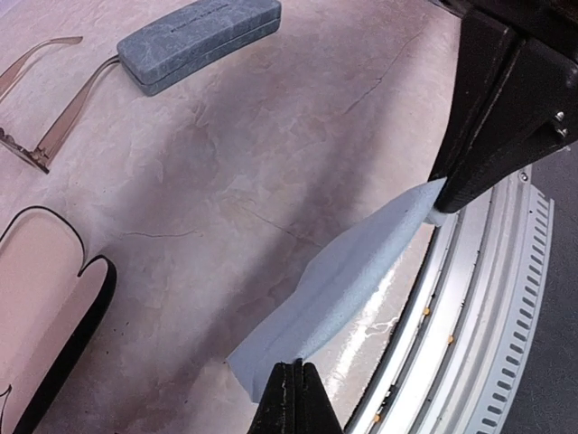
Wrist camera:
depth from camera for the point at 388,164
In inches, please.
10.0 inches
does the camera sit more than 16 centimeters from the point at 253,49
yep
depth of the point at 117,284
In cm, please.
19.7 centimeters
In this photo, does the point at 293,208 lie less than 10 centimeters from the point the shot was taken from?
nope
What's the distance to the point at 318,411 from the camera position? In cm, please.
6.5 centimeters
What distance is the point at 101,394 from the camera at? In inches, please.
6.6 inches
